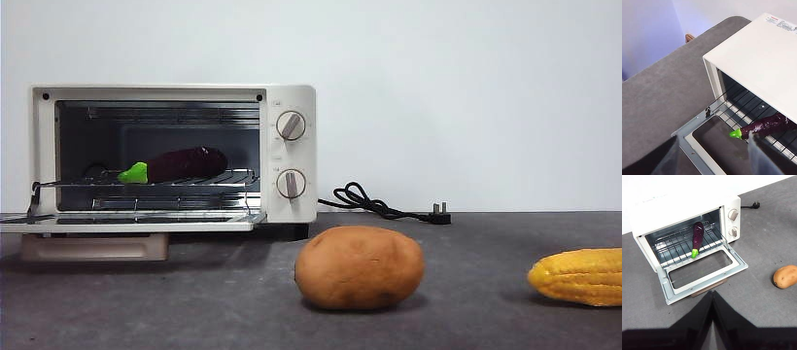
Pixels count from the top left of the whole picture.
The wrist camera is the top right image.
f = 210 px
Are the gripper fingertips closer than 50 cm to the eggplant at (x=768, y=125)? True or false? Answer: true
